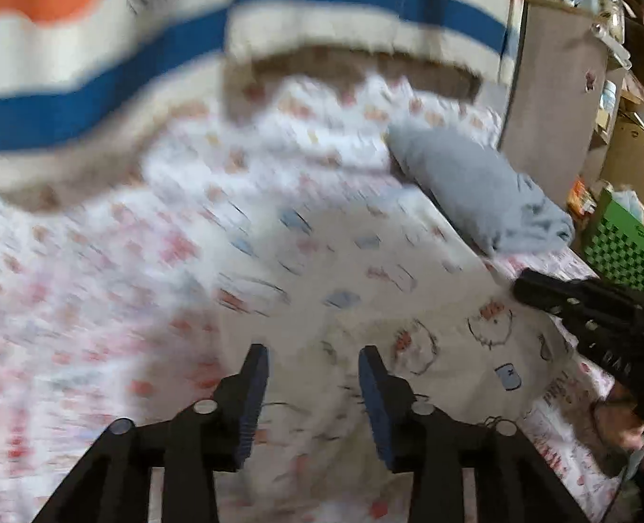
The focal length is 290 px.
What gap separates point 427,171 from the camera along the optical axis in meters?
0.361

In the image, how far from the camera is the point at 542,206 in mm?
366

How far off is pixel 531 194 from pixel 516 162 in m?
0.313

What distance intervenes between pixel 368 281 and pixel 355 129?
25.8 centimetres

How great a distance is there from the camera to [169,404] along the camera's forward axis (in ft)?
0.468

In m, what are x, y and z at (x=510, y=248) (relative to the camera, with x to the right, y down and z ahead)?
(0.229, -0.019, 0.301)

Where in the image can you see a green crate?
[618,246]

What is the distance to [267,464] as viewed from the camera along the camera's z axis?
12.6 cm

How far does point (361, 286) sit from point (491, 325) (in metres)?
0.106

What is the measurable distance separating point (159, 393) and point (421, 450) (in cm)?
15.8

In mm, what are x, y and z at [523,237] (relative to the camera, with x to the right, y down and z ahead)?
(268, -36, 319)

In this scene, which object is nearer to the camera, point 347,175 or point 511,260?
point 511,260

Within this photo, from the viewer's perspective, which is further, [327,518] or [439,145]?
[439,145]

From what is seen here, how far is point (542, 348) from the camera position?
153mm

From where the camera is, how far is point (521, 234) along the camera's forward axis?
318 mm

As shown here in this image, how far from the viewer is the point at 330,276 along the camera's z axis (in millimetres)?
233

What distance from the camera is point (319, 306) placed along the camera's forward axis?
203 mm

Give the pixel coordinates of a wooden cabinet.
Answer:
(552, 103)

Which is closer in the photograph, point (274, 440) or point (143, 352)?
point (274, 440)
